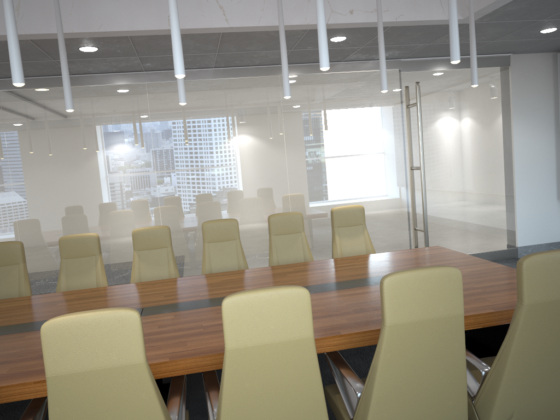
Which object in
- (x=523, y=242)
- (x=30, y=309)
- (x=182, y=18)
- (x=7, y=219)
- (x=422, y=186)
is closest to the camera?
(x=30, y=309)

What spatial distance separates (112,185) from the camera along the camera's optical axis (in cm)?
715

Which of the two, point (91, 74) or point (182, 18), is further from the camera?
point (91, 74)

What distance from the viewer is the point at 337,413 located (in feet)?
10.2

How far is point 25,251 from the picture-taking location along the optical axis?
23.0 feet

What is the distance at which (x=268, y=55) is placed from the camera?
265 inches

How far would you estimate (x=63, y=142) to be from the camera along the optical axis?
6983mm

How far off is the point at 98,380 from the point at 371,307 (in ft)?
6.60

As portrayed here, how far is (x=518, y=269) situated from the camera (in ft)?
8.56

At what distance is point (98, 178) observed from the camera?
7108mm

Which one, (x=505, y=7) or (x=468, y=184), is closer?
(x=505, y=7)

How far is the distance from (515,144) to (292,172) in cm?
395

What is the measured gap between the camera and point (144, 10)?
16.4ft

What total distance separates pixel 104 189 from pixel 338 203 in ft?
11.8

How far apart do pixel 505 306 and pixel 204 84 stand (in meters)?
5.41

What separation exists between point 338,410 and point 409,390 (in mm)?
621

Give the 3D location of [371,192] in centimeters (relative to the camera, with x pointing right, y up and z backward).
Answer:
(149, 28, -789)

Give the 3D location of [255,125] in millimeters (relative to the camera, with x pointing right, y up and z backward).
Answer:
(-375, 1301, -7468)

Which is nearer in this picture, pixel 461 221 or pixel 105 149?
pixel 105 149

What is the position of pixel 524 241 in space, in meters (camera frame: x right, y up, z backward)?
(4.30, -0.56, -8.52)

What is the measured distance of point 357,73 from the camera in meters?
7.70

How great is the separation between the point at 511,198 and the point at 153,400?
25.3 feet

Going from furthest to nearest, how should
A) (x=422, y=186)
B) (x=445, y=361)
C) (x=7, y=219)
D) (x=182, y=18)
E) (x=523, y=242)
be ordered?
(x=523, y=242)
(x=422, y=186)
(x=7, y=219)
(x=182, y=18)
(x=445, y=361)
